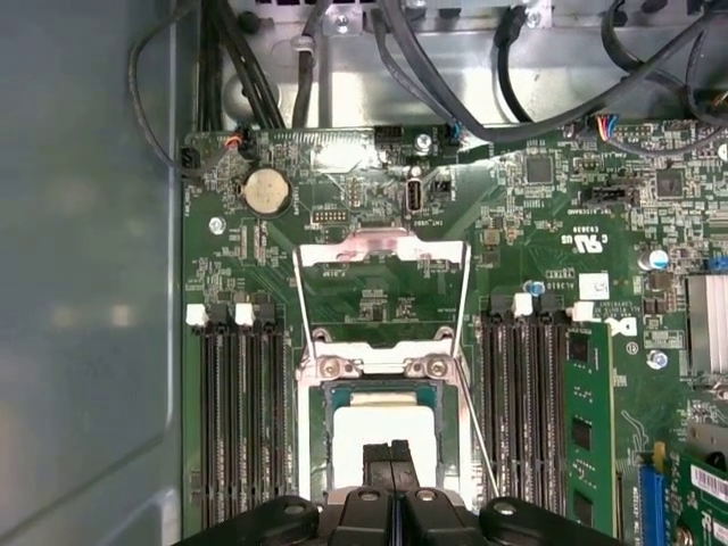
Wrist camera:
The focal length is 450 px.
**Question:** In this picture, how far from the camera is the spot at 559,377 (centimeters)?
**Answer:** About 19.2 centimeters

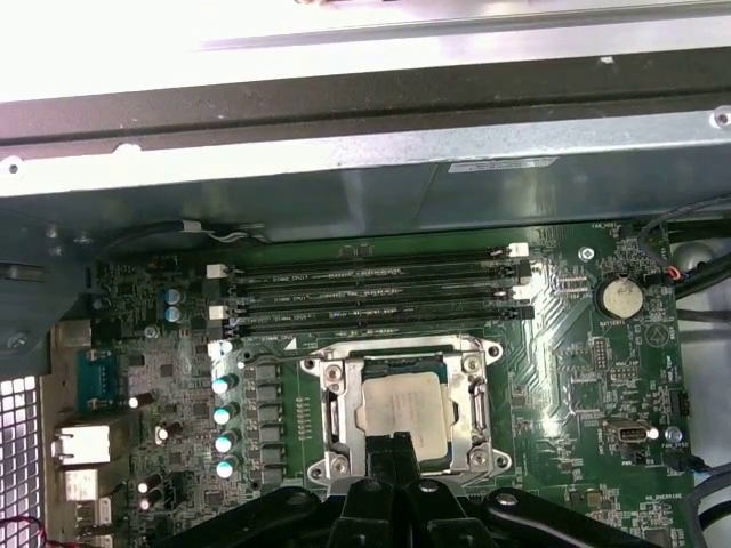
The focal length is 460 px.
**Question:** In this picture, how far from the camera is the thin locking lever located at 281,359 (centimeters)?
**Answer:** About 23.3 centimeters

